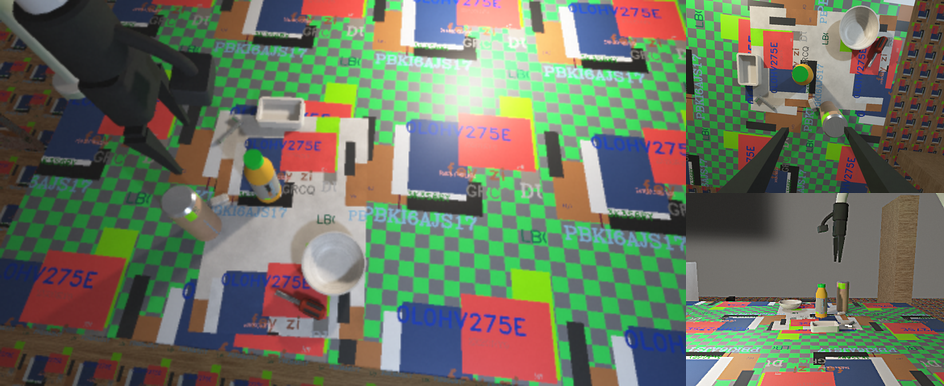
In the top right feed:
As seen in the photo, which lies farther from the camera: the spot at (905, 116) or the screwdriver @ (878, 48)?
spot at (905, 116)
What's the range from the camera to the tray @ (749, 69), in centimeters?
32.1
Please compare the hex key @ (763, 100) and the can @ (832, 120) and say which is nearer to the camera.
can
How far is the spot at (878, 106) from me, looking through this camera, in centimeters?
34.3
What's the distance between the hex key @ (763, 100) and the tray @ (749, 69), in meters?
0.105
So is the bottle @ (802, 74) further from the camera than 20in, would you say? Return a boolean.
false
